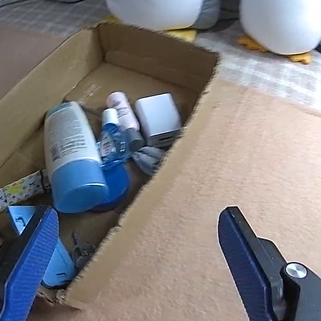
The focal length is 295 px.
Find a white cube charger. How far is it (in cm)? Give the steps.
Position in the image: (157, 115)
Endpoints: (140, 127), (179, 115)
Size in pixels = √((179 - 140)² + (127 - 115)²) = 41 px
Actual size ≈ 3.9 cm
Depth = focal length · actual size / size in pixels = 295 · 3.9 / 41 = 28.1 cm
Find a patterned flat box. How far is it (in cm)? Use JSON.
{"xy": [12, 195], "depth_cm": 25.2}
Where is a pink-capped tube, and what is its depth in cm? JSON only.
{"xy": [120, 105], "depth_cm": 28.8}
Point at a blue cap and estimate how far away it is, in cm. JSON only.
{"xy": [80, 188], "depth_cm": 20.8}
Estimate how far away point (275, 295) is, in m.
0.063
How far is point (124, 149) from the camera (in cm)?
24.6
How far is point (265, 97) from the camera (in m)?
0.316
